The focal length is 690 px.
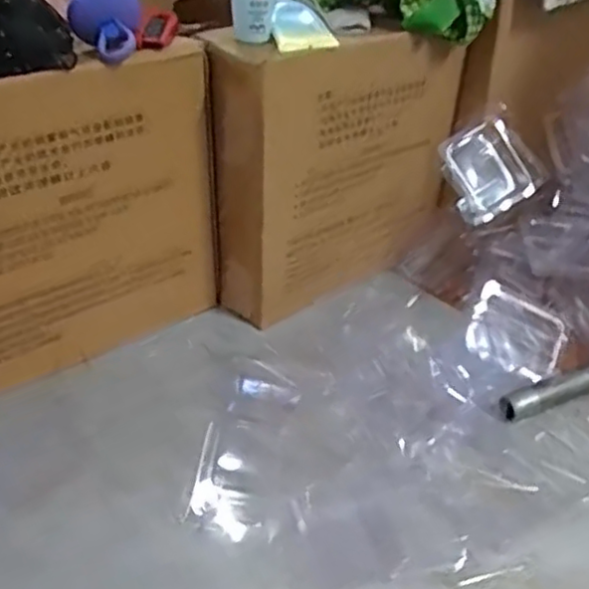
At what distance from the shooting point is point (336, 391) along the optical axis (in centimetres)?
63.4

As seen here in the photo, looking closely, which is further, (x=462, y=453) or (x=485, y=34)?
(x=485, y=34)

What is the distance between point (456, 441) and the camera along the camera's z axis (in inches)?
23.15

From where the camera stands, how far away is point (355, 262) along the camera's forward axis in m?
0.791

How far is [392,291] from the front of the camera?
793 mm

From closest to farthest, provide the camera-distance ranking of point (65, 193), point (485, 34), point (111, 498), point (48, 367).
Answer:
point (111, 498) → point (65, 193) → point (48, 367) → point (485, 34)

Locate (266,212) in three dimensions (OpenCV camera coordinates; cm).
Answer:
(-2.7, -7.8, 66.7)

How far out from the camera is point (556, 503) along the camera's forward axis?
21.39 inches

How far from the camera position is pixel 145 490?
0.533m

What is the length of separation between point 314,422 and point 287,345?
11.8cm

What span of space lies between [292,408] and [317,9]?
1.272ft

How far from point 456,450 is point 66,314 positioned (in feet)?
1.225

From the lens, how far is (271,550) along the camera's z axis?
501 millimetres

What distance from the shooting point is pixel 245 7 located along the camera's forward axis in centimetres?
61.5

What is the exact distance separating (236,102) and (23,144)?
7.65 inches

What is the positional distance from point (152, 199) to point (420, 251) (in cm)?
34.8

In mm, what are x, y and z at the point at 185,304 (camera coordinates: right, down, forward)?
(-115, 11, 729)

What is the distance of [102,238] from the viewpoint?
2.093ft

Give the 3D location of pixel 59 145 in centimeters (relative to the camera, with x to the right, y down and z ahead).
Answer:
(-19.3, -12.1, 56.7)

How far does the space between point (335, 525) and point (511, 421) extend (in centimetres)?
19.3

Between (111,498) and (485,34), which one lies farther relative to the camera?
(485,34)

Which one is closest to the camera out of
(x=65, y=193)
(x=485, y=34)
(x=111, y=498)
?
(x=111, y=498)

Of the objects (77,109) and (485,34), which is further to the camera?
(485,34)
